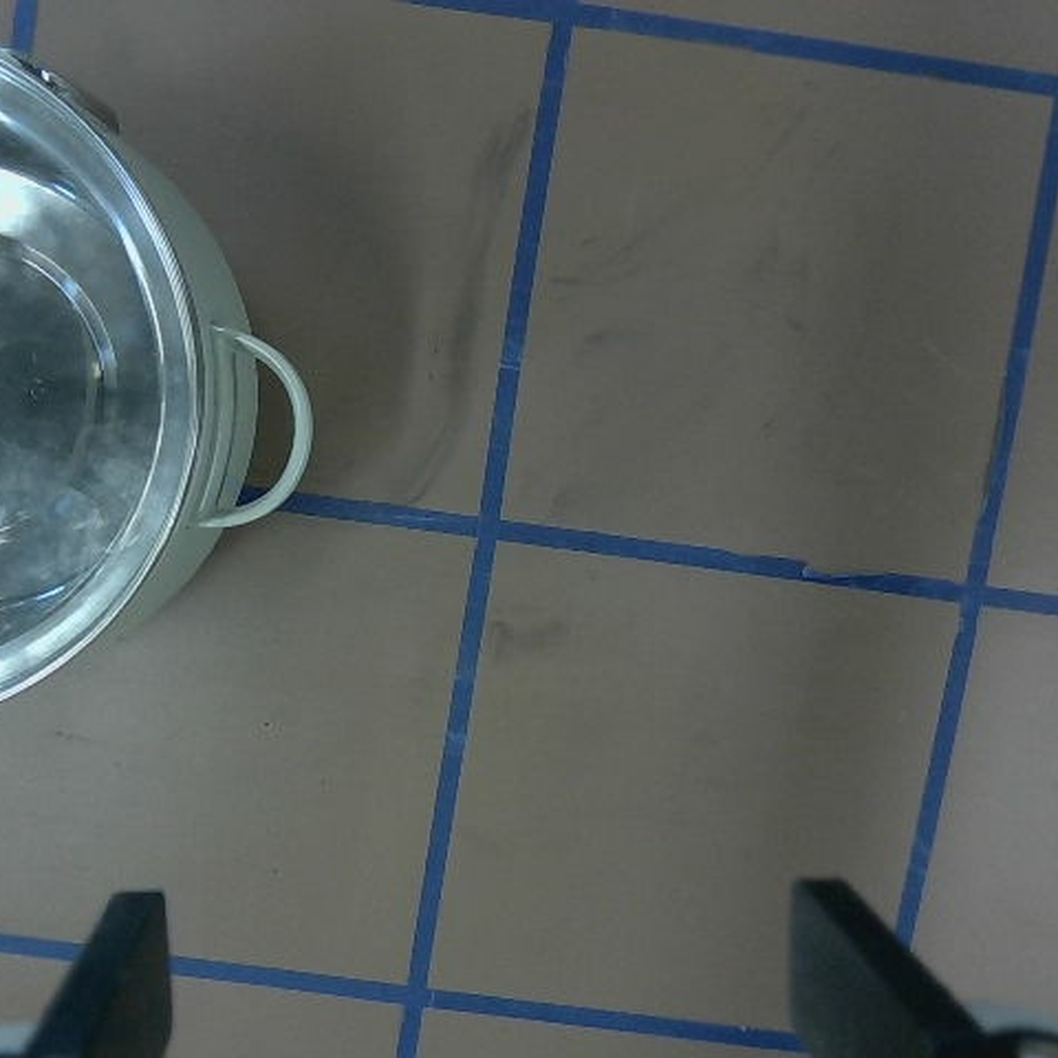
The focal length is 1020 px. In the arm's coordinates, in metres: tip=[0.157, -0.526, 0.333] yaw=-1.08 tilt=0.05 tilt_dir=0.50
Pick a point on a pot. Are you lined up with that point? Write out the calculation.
Pot: at (217, 419)
Spot straight below the gripper: (423, 618)
Gap right in the picture ~ -0.075 m
Gap up in the picture ~ 0.087 m
Picture right, in the arm's axes = (cos(yaw), sin(yaw)) = (cos(-1.08), sin(-1.08)) = (0.471, -0.882)
Picture up, in the arm's axes = (-sin(yaw), cos(yaw)) = (0.882, 0.471)
Move = gap right * picture right + gap up * picture up = -0.075 * (0.471, -0.882) + 0.087 * (0.882, 0.471) = (0.041, 0.107) m
Goal = tip + move = (0.157, -0.526) + (0.041, 0.107) = (0.198, -0.419) m
Distance to move = sqrt(0.041**2 + 0.107**2) = 0.115 m
Lined up (within 0.02 m)? 0.115 >= 0.02, so no
